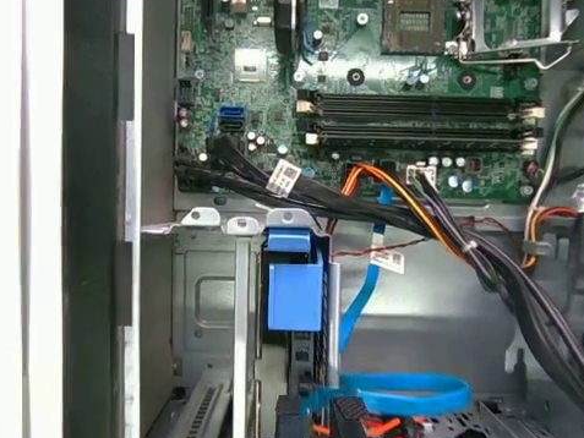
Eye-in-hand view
Tell me how far into the scene the spot at pixel (476, 403) sits, measured from the camera. Close to 34.7 cm.
In the actual world, the spot at pixel (402, 434) is how far from the spot at pixel (269, 192)? About 13.8 cm.
Range to the spot at pixel (266, 297)? 19.1 cm.
Could you estimate how far the spot at pixel (400, 383) is from the camera? 23.3 cm, roughly.
Let me know the depth of the spot at pixel (142, 45). 18.0 cm from the camera.
please estimate depth for the spot at pixel (402, 434) It's 20.5 cm away.
What's the z-distance of the spot at pixel (269, 192) from the camera? Close to 26.9 cm.
